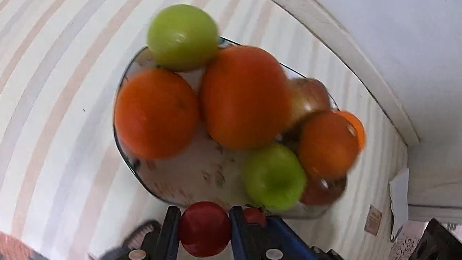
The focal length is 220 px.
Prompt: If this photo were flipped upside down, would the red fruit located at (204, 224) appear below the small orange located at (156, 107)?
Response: No.

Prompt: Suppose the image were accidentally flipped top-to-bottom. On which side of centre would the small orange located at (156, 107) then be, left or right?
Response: Left.

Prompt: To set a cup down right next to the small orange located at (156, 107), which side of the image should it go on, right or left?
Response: Left.

